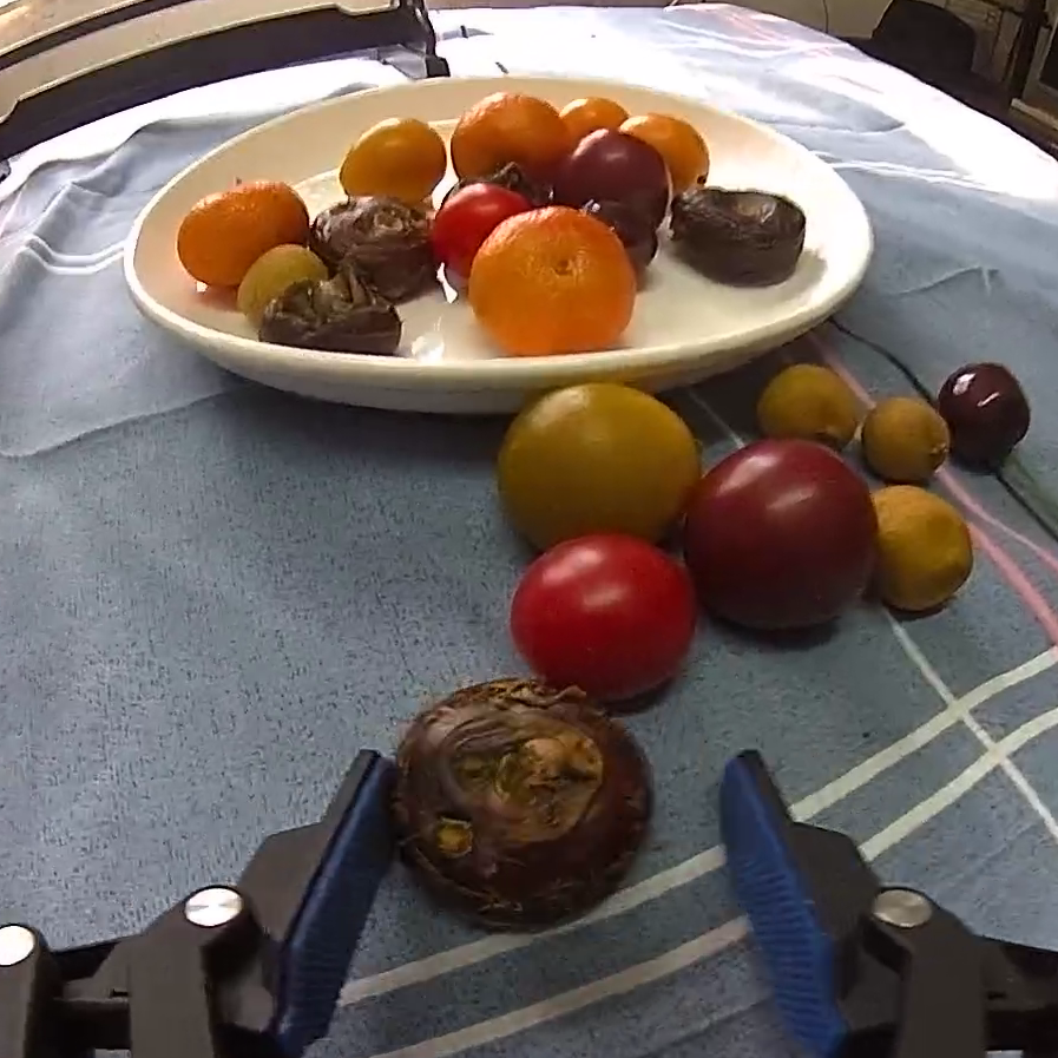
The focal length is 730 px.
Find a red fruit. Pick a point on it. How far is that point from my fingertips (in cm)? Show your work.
Where the fingertips would meet: pixel (557, 776), depth ≈ 13.1 cm
Red fruit: pixel (780, 524), depth ≈ 12.5 cm
Ahead = object depth - fingertip depth = 12.5 - 13.1 = -0.6 cm
Right of the fingertips ≈ 4.0 cm
Down from the fingertips ≈ -4.6 cm
Total distance = sqrt(ahead^2 + right^2 + down^2) = sqrt((-0.6)^2 + 4.0^2 + (-4.6)^2) = 6.1 cm
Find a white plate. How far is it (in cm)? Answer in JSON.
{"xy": [302, 146], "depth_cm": 26.1}
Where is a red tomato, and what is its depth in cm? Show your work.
Pixel: (603, 615)
Edges: (519, 583), (689, 643)
Size in the image = sqrt((689 - 519)^2 + (643 - 583)^2) = 180 px
Real size ≈ 3.1 cm
Distance from the camera = focal length * real size / size in the image = 730 * 3.1 / 180 = 12.6 cm
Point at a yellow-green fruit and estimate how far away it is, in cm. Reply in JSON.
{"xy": [924, 545], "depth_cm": 13.6}
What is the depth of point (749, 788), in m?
0.10
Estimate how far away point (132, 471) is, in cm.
17.1
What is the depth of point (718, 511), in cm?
13.2
